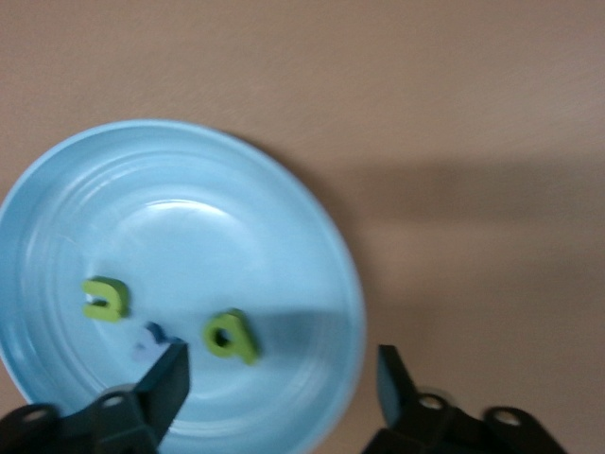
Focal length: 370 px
If the robot grabbed at the view's centre and missed the blue plate at pixel (171,208), on which side of the blue plate at pixel (171,208) did that attempt land, right or left?
(a) left
(b) right
b
Is there more horizontal room between the blue plate at pixel (171,208) and the left edge of the photo than between it and the right edge?
(a) yes
(b) no
b
